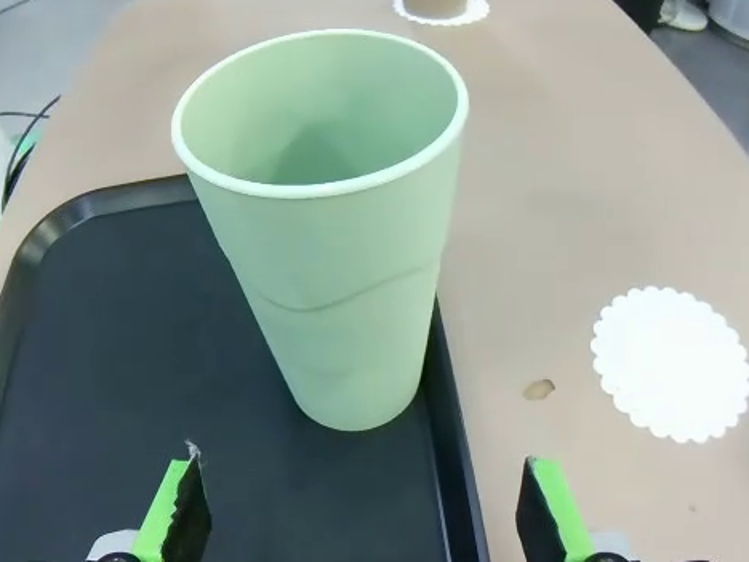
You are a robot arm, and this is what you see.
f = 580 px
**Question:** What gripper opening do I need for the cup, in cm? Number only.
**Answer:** 7.4

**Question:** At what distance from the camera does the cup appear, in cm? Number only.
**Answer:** 14.1

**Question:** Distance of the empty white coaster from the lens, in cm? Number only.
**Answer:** 27.9

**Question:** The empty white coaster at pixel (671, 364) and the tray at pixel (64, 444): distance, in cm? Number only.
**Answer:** 32.5

